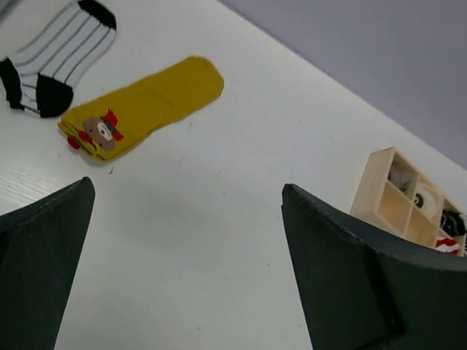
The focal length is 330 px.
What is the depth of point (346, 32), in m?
0.596
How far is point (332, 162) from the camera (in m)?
0.629
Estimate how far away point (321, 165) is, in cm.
61.5
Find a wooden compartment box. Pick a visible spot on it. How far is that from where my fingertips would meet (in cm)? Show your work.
Where the fingertips would meet: at (186, 189), depth ≈ 14.9 cm
Wooden compartment box: at (390, 203), depth ≈ 62.1 cm
Ahead = object depth − fingertip depth = 62.1 − 14.9 = 47.2 cm
Right of the fingertips ≈ 36.9 cm
Down from the fingertips ≈ 8.3 cm
Total distance = √(ahead² + right² + down²) = √(47.2² + 36.9² + 8.3²) = 60.5 cm
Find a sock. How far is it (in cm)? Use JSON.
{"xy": [41, 74], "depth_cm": 44.1}
